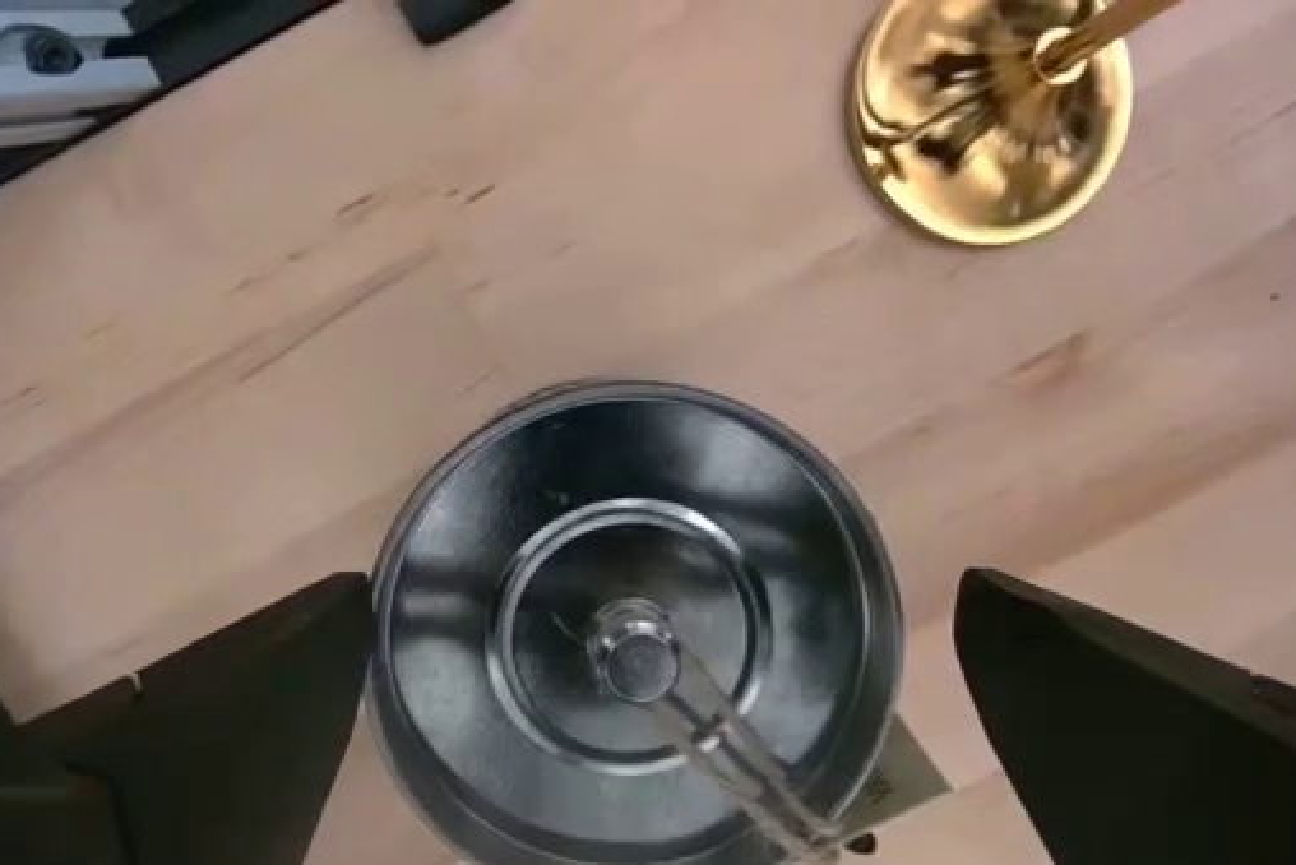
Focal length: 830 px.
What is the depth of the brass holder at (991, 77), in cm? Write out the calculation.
Actual span ≈ 6.8 cm
Edge pixels: (850, 122), (1128, 122)
Span in the image = 1128 - 850 = 278 px
Distance from the camera = focal length * actual span / span in the image = 830 * 6.8 / 278 = 20.3 cm
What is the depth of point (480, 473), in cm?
10.1
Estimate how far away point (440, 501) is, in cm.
10.2
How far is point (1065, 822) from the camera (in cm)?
8.6
